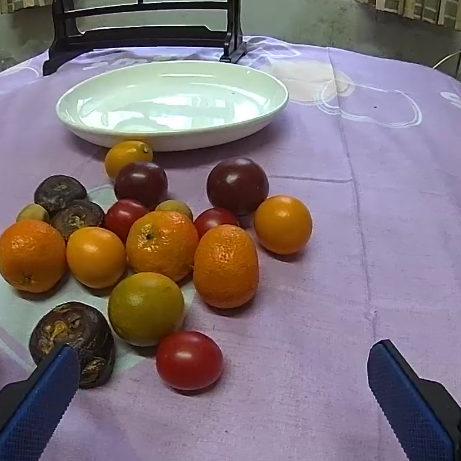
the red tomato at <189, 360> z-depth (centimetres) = 15.5
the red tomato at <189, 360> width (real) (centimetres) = 3.1
